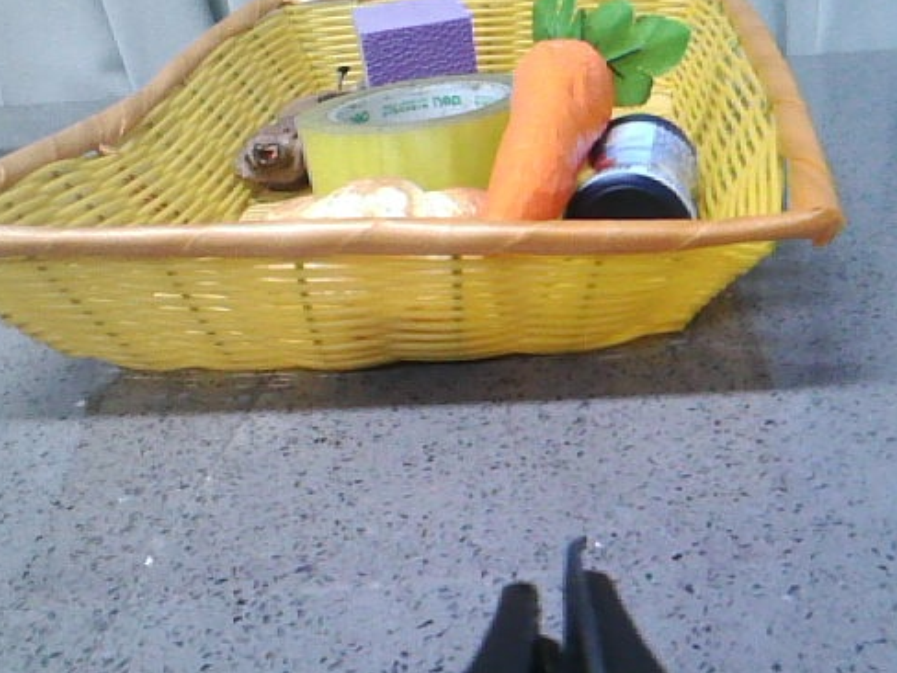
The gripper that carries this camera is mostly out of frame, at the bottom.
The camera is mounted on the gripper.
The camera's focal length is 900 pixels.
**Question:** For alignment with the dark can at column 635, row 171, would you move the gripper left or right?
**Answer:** Right, judging by the image.

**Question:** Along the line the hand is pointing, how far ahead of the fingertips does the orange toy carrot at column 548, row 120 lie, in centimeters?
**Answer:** I'd say 22.9 centimeters.

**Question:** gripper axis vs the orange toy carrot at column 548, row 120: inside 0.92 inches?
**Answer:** no

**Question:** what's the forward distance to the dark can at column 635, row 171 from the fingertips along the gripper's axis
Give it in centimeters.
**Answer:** 21.9 centimeters more.

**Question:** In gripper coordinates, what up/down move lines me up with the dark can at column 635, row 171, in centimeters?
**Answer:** It's 3.6 centimeters up in the gripper's frame.

